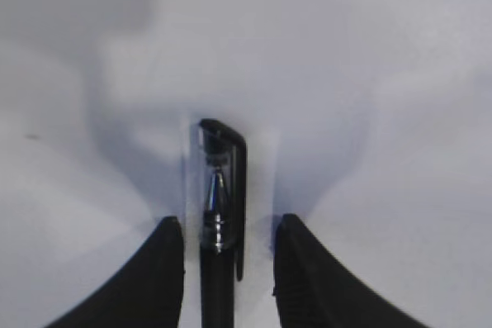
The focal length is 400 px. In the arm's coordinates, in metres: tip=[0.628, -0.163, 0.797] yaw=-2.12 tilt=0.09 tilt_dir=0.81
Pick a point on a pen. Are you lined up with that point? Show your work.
Pen: at (224, 145)
Where the gripper would land: (226, 226)
Gap right in the image ≈ 0.000 m
Gap up in the image ≈ 0.027 m
Image right, in the arm's axes = (cos(yaw), sin(yaw)) = (cos(-2.12), sin(-2.12)) = (-0.522, -0.853)
Image up, in the arm's axes = (-sin(yaw), cos(yaw)) = (0.853, -0.522)
Move = gap right * image right + gap up * image up = 0.000 * (-0.522, -0.853) + 0.027 * (0.853, -0.522) = (0.023, -0.014) m
New position = tip + move = (0.628, -0.163) + (0.023, -0.014) = (0.651, -0.177) m
Distance to move = sqrt(0.023^2 + (-0.014)^2) = 0.027 m
Lined up (within 0.02 m)? 0.027 >= 0.02, so no
